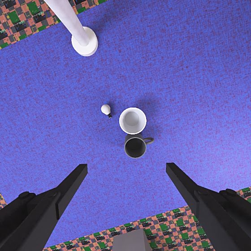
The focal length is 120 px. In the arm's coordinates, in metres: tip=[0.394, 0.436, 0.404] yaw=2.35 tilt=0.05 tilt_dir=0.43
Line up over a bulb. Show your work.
Bulb: at (106, 110)
Going straight down, the gripper lands at: (127, 120)
Gap right in the picture ≈ -0.078 m
Gap up in the picture ≈ 0.041 m
Picture right, in the arm's axes = (cos(yaw), sin(yaw)) = (cos(2.35), sin(2.35)) = (-0.703, 0.711)
Picture up, in the arm's axes = (-sin(yaw), cos(yaw)) = (-0.711, -0.703)
Move = gap right × picture right + gap up × picture up = -0.078 × (-0.703, 0.711) + 0.041 × (-0.711, -0.703) = (0.026, -0.084) m
Goal = tip + move = (0.394, 0.436) + (0.026, -0.084) = (0.420, 0.352) m
Length of the move = √(0.026² + (-0.084)²) = 0.088 m
Lined up to begin with (within 0.02 m)? 0.088 ≥ 0.02, so no
